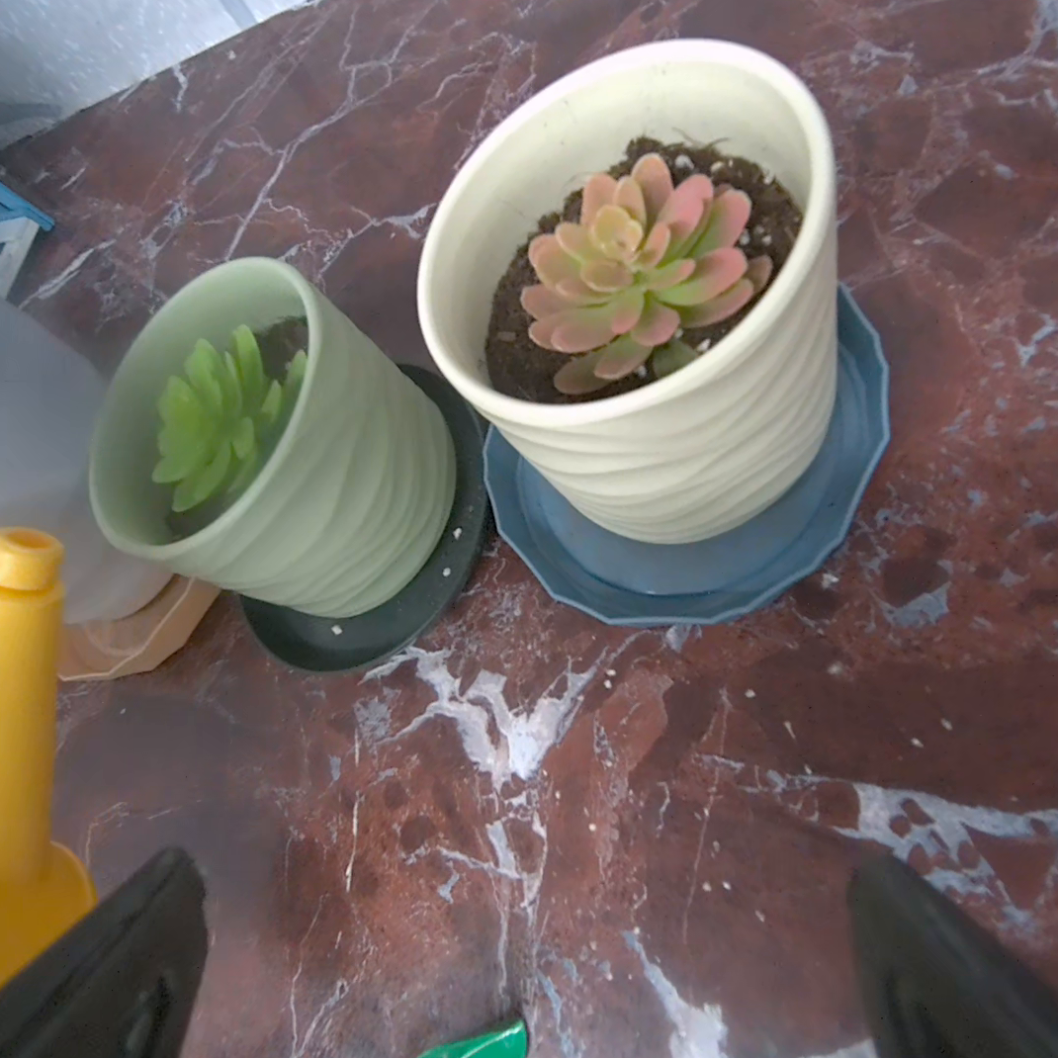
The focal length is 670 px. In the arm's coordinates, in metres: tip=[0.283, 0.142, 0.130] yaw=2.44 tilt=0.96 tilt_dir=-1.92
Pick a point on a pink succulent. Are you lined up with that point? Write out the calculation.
Pink succulent: at (632, 280)
Where the gripper would land if it went straight down: (711, 845)
Error right in the image: about 0.013 m (measured in the arm's xy plane; from this camera angle, the point appears left of the landing spot)
Error up in the image: about 0.121 m
Image right, in the arm's axes = (cos(yaw), sin(yaw)) = (cos(2.44), sin(2.44)) = (-0.764, 0.645)
Image up, in the arm's axes = (-sin(yaw), cos(yaw)) = (-0.645, -0.764)
Move = error right * image right + error up * image up = 0.013 * (-0.764, 0.645) + 0.121 * (-0.645, -0.764) = (-0.088, -0.084) m
Goal = tip + move = (0.283, 0.142) + (-0.088, -0.084) = (0.195, 0.058) m
Distance to move = sqrt((-0.088)^2 + (-0.084)^2) = 0.122 m
Lined up (within 0.02 m)? 0.122 >= 0.02, so no
